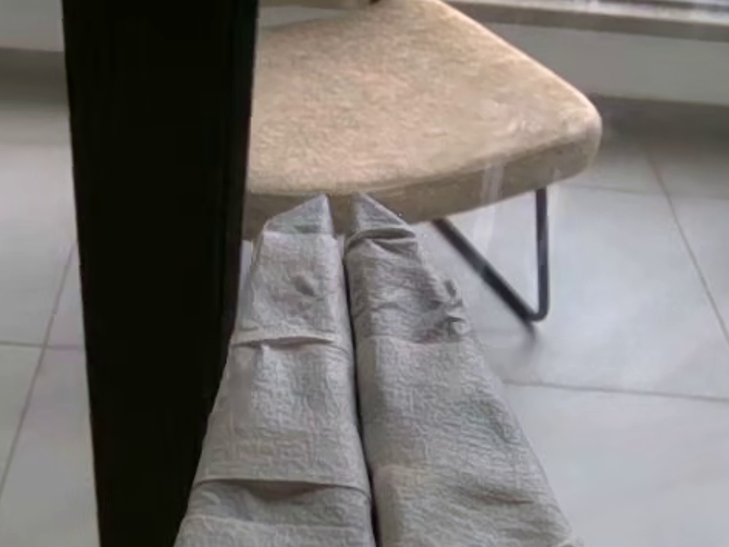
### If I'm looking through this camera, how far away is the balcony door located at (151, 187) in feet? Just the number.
1.8

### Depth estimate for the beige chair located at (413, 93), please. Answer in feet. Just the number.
5.2

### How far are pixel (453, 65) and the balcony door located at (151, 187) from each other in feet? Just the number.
3.9

